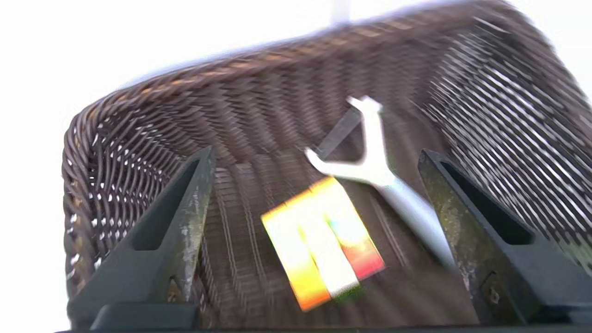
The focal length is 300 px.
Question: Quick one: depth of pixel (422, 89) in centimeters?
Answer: 25.6

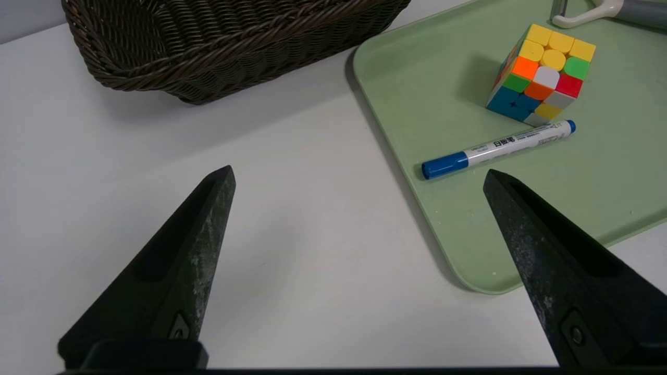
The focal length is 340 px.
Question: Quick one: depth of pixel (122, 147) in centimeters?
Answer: 33.4

